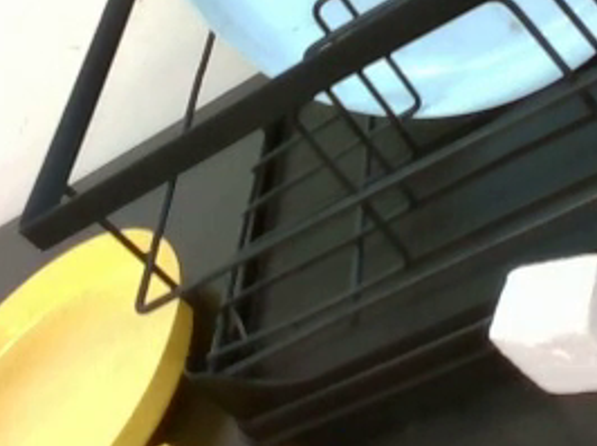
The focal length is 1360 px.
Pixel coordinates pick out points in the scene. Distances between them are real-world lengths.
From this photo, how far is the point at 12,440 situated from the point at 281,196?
0.546ft

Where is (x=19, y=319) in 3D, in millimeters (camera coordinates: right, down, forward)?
(-138, 47, 673)

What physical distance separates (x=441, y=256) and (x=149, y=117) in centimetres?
35.4

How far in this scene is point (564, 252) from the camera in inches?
17.18

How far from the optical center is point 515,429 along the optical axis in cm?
42.6

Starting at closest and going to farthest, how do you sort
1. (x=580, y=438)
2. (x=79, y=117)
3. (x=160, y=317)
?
(x=580, y=438) → (x=79, y=117) → (x=160, y=317)

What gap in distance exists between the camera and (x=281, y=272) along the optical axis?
1.798 ft

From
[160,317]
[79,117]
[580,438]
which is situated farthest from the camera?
[160,317]

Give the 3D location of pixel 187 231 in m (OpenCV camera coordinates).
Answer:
(-0.052, 0.004, 0.636)

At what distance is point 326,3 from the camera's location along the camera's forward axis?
52.0 cm

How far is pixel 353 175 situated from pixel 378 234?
0.144 ft

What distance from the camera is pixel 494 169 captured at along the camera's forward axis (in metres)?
0.496

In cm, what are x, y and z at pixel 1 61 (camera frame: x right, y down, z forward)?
(-17.0, -9.2, 77.5)

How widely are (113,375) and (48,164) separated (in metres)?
0.150

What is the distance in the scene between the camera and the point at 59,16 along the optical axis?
753 mm

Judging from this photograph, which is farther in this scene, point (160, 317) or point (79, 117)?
point (160, 317)

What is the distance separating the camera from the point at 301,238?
55.2 cm

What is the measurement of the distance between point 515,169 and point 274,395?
0.392 feet

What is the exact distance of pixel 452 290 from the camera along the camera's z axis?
1.528 ft

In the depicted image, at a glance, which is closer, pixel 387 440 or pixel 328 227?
pixel 387 440

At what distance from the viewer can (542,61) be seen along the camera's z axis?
0.506 meters

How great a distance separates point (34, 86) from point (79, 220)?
1.179ft
